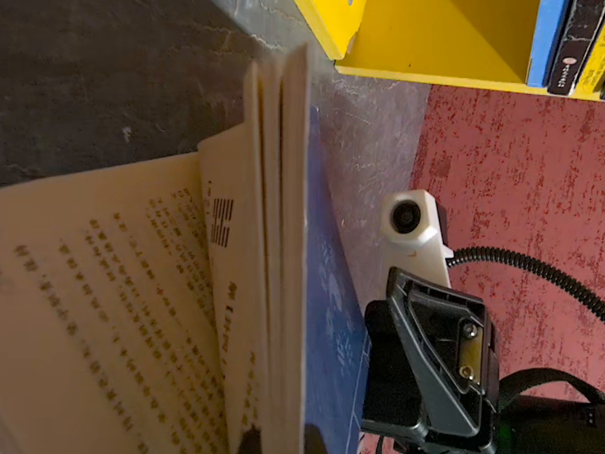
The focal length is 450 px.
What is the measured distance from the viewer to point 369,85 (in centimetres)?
42.8

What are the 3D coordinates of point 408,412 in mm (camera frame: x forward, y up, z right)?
(239, -88, 53)

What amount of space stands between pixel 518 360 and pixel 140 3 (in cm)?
70.4

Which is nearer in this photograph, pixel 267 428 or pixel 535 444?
pixel 267 428

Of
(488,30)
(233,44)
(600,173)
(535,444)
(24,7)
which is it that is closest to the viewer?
(24,7)

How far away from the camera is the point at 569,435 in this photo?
0.27m

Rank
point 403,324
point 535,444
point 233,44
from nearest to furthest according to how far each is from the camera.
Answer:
1. point 403,324
2. point 233,44
3. point 535,444

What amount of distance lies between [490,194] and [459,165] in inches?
2.53

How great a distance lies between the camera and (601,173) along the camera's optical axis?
0.67 meters

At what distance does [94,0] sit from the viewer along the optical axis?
146 millimetres

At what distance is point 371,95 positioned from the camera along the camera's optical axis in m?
0.44

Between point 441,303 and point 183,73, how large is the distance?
0.522 feet

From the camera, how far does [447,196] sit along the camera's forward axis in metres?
0.74

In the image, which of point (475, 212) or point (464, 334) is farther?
point (475, 212)

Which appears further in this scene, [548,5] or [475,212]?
[475,212]

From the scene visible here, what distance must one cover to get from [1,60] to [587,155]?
745 millimetres

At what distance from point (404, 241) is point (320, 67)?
5.09 inches

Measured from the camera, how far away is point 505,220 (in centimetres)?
71.0

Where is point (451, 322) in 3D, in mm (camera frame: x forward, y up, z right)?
(236, -44, 75)

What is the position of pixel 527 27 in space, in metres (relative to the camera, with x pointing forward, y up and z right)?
(0.291, 0.121, 0.145)

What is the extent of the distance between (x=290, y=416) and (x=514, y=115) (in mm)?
735

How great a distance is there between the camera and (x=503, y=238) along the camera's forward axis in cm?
71.0

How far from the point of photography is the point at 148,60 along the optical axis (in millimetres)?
175
